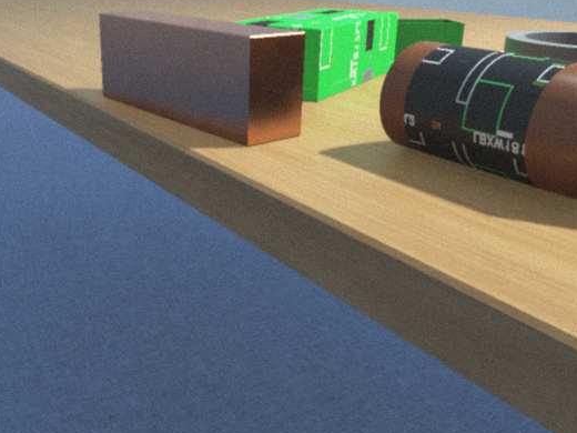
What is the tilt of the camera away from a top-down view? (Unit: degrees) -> 68
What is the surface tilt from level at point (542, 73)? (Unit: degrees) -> 31
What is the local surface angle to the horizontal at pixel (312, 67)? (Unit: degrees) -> 90
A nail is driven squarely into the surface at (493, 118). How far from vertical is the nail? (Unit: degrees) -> 81
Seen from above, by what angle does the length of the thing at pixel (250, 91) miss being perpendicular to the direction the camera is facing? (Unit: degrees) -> 47
